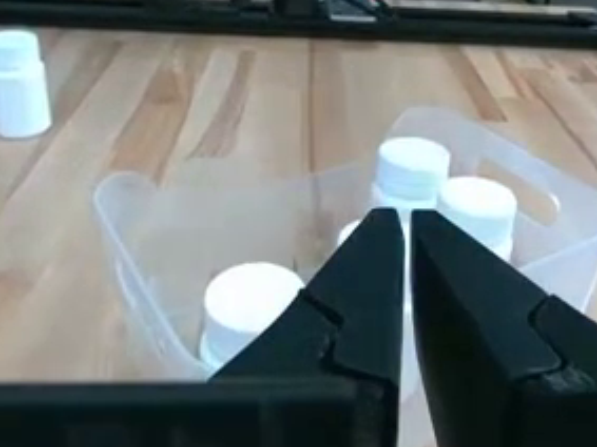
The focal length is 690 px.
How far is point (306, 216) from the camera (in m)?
0.424
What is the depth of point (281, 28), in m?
0.743
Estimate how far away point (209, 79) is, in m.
0.628
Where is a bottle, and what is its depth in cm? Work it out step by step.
Pixel: (13, 68)
Opposite edges: (9, 30), (22, 138)
Apparent size = √((22 - 9)² + (138 - 30)²) = 109 px
Physical size ≈ 7.8 cm
Depth = focal length × physical size / apparent size = 690 × 7.8 / 109 = 49.4 cm
